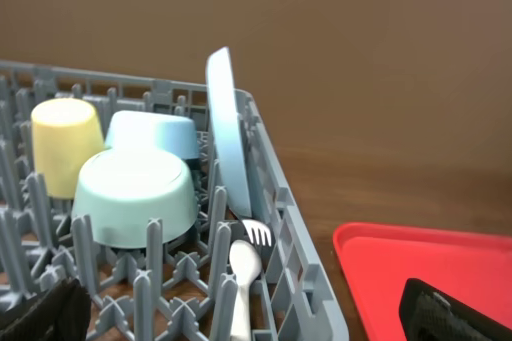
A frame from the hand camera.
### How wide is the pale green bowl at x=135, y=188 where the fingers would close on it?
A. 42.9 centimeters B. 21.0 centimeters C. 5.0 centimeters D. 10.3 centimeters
D

